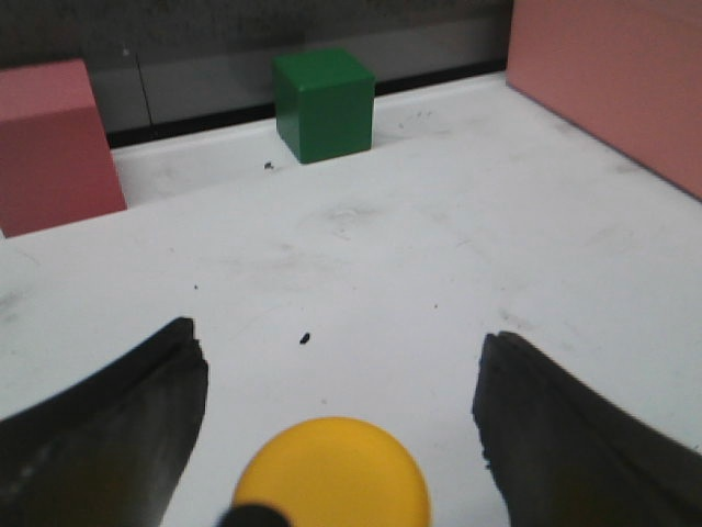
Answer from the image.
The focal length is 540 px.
How wide is the green cube at column 325, row 90, for grasping purposes? 0.06 m.
Between the yellow cap at column 330, row 471 and the green cube at column 325, row 90, which is nearer the lens? The yellow cap.
